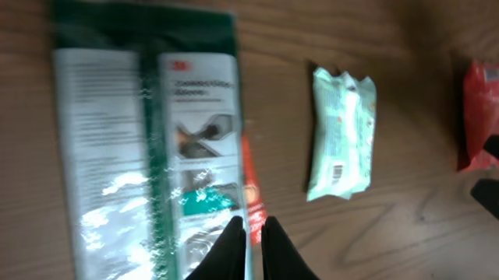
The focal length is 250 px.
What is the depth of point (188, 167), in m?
0.203
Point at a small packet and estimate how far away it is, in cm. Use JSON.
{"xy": [344, 96], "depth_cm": 25.9}
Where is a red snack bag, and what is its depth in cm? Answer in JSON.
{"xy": [482, 75], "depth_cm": 34.9}
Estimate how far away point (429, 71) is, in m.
0.347
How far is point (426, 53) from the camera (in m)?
0.343
